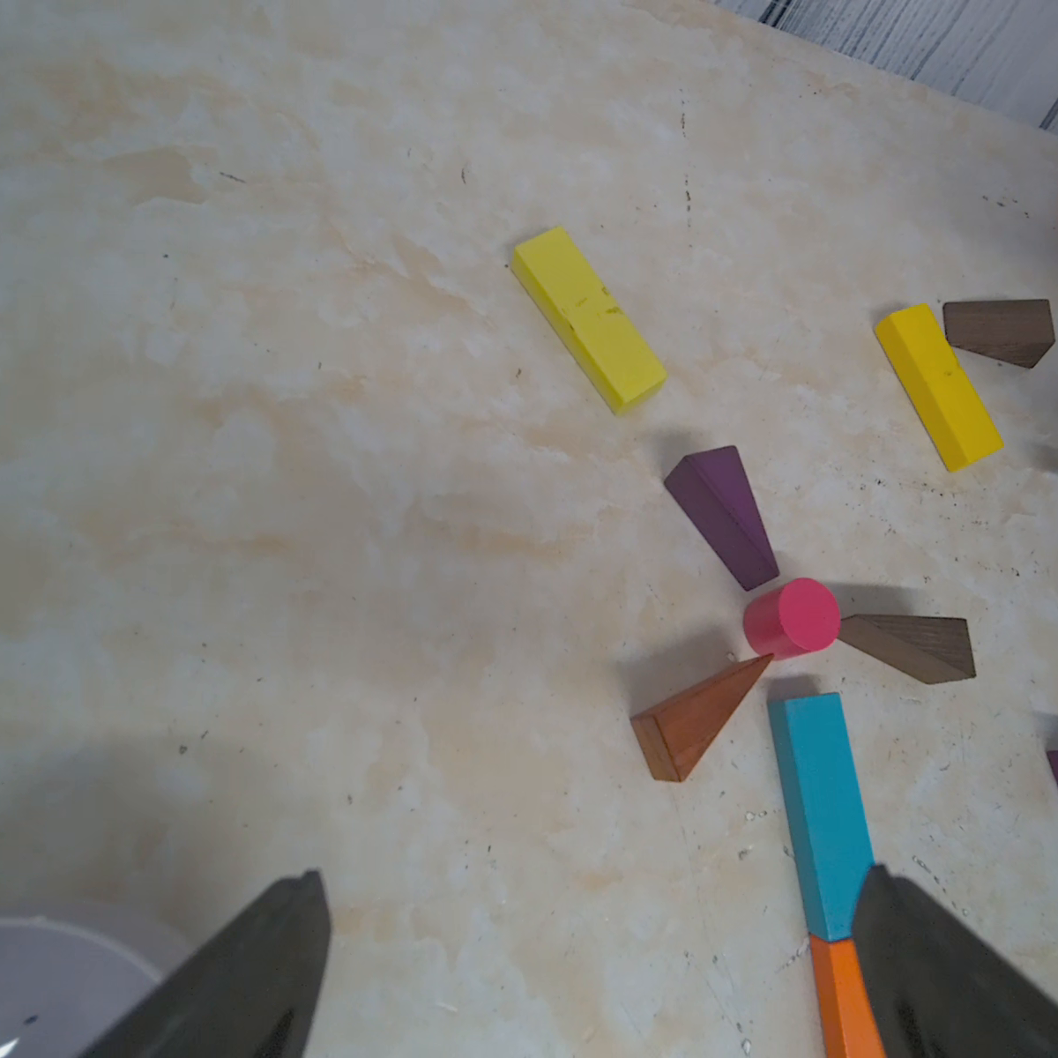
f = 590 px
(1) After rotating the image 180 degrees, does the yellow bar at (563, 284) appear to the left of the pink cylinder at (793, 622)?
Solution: no
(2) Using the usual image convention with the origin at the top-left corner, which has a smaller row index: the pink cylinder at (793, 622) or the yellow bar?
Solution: the yellow bar
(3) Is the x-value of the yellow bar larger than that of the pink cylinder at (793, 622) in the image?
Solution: no
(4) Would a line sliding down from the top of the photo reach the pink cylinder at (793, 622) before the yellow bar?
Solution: no
